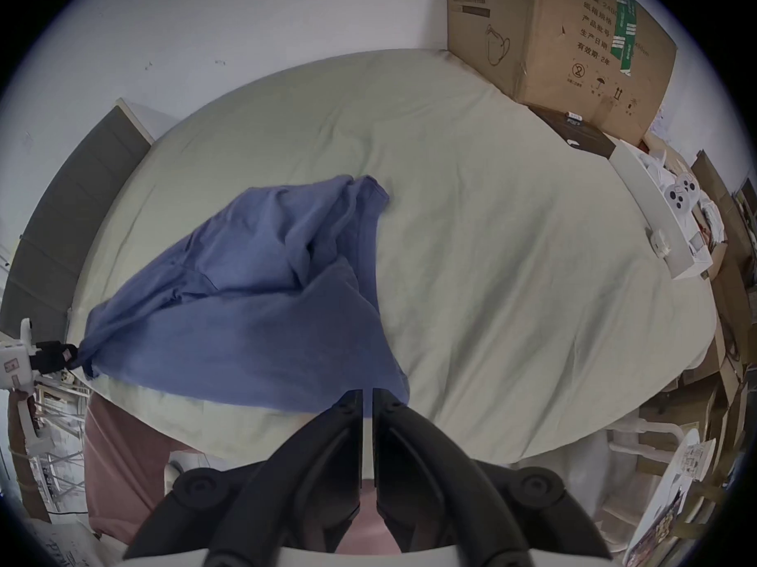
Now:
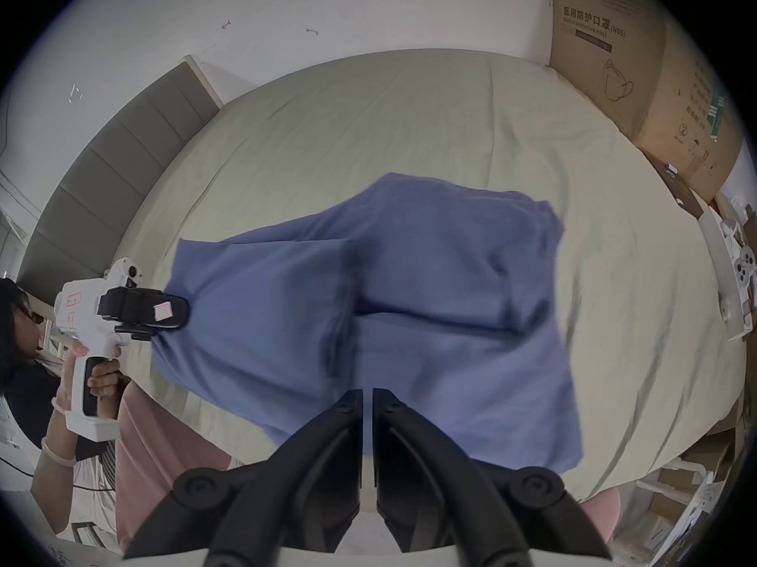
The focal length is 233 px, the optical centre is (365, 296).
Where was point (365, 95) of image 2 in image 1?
[243, 122]
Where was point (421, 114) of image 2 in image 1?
[272, 132]
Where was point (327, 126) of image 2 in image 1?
[208, 159]
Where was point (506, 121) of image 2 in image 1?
[343, 115]
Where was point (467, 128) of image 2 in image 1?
[300, 134]
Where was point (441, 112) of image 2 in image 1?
[289, 124]
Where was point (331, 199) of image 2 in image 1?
[193, 222]
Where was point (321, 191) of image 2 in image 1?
[189, 217]
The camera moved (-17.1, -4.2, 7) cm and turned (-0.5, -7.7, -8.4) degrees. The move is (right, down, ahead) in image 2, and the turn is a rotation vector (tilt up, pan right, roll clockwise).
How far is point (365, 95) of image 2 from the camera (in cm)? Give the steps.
In image 1: (243, 122)
Lens distortion: too large to triangulate
Depth ≈ 36.3 cm
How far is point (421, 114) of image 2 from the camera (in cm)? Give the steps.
In image 1: (272, 132)
Lens distortion: too large to triangulate
Depth ≈ 29.4 cm
